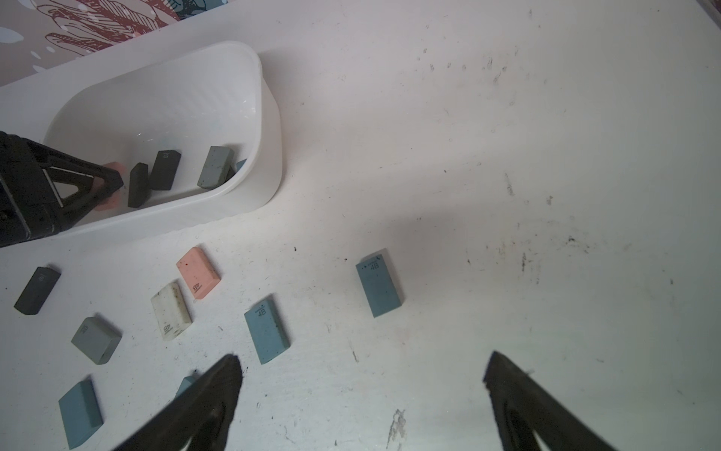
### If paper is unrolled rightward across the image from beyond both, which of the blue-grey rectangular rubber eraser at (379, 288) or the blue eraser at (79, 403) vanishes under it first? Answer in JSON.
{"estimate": "the blue eraser"}

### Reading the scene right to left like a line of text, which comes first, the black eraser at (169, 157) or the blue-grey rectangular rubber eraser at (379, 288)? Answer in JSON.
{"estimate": "the blue-grey rectangular rubber eraser"}

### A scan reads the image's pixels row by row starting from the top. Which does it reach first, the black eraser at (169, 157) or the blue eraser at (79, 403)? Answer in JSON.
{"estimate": "the black eraser"}

